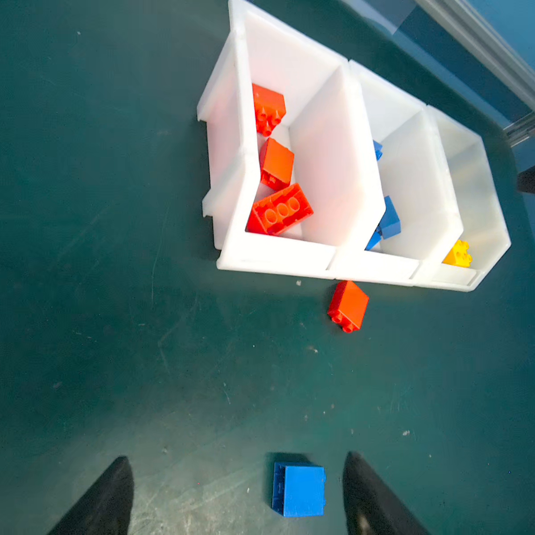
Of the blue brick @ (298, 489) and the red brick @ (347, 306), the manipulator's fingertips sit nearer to the blue brick.
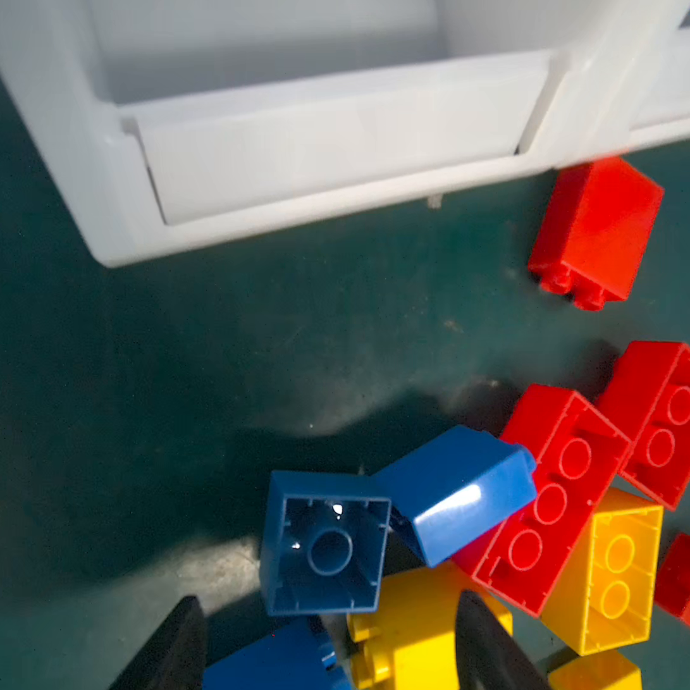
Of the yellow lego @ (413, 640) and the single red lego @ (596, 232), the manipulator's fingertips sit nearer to the yellow lego.
